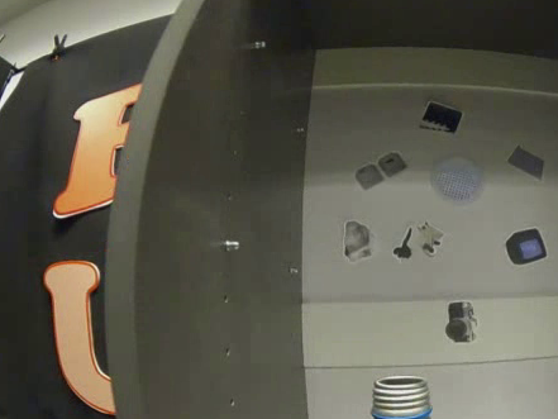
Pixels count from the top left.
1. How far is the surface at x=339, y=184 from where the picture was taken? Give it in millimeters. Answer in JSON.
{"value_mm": 464}
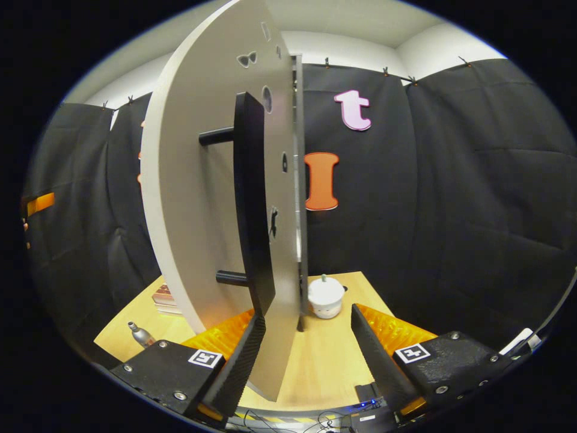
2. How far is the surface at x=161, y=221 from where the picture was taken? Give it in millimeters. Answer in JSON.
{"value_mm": 71}
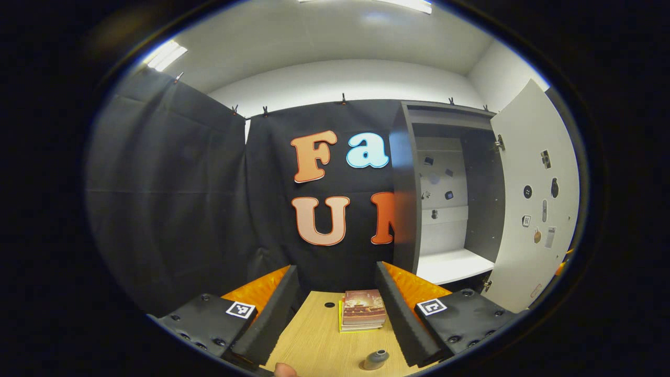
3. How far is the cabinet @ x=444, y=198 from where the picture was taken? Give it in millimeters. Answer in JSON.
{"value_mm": 651}
